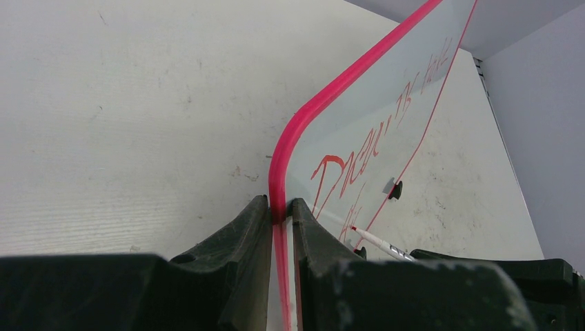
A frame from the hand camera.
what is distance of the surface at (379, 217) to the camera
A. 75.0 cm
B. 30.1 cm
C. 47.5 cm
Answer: C
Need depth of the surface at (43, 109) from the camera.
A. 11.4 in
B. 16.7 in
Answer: A
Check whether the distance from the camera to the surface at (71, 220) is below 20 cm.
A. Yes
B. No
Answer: B
